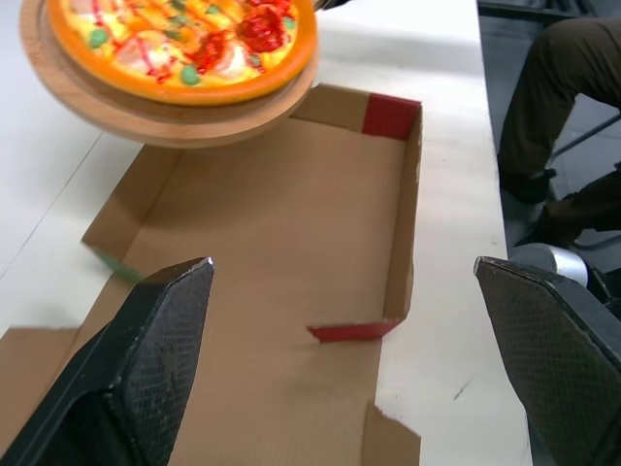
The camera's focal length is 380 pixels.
the spot at <182, 286> vs the spot at <27, 47> nearer: The spot at <182, 286>
distant one of the spot at <315, 225>, the spot at <139, 110>: The spot at <315, 225>
estimated depth of the spot at <284, 344>: 11 inches
depth to the spot at <15, 305>: 11 inches
